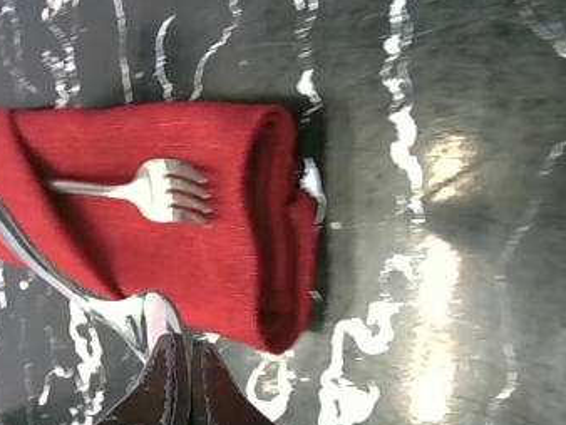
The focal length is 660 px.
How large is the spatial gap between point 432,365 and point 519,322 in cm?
3.4

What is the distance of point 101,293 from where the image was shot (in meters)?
0.295

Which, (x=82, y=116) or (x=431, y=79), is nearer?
(x=431, y=79)

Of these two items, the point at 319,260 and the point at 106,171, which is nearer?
the point at 319,260

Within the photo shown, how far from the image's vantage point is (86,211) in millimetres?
301

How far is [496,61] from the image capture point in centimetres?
20.3

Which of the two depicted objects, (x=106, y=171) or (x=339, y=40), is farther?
(x=106, y=171)

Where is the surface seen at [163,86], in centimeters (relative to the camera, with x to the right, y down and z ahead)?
(-5.2, -5.5, 28.7)

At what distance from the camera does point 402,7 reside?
0.712ft

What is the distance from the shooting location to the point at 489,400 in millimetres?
217

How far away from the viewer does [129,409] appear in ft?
0.315

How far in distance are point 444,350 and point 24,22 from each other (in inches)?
10.58

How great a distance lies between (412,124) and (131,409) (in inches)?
5.95

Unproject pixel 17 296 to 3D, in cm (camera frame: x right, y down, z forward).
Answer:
(-16.7, 5.3, 39.3)

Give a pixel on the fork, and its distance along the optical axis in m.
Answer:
[141, 189], 0.276 m

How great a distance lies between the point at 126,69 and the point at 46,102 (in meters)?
0.069

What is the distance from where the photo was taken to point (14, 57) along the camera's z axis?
35.3 centimetres

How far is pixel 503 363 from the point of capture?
0.213m
